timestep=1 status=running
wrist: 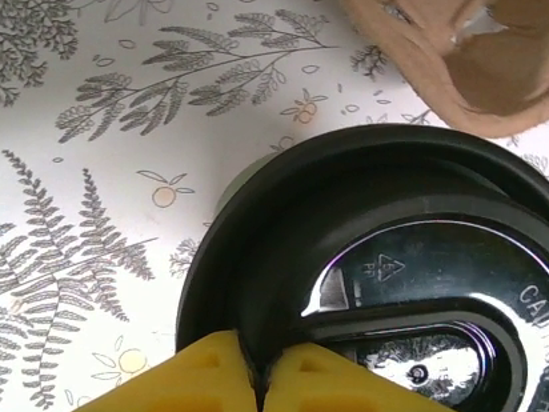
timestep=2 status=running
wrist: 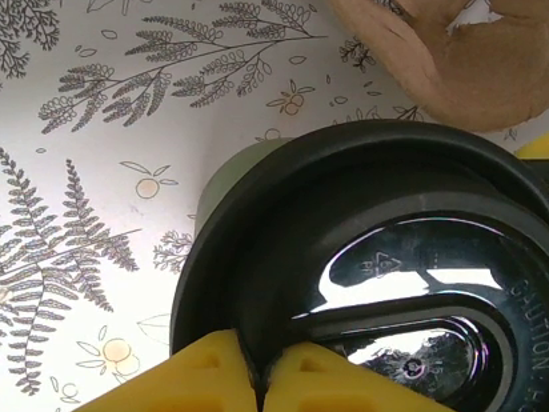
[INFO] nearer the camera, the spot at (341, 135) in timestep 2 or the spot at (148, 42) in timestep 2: spot at (341, 135) in timestep 2
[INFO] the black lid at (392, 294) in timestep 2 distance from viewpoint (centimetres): 9.3
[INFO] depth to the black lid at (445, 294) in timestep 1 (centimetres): 9.7
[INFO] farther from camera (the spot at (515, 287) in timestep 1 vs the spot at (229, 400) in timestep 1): spot at (515, 287) in timestep 1
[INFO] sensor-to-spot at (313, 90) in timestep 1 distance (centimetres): 20.5
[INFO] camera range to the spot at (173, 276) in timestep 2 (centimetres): 20.7
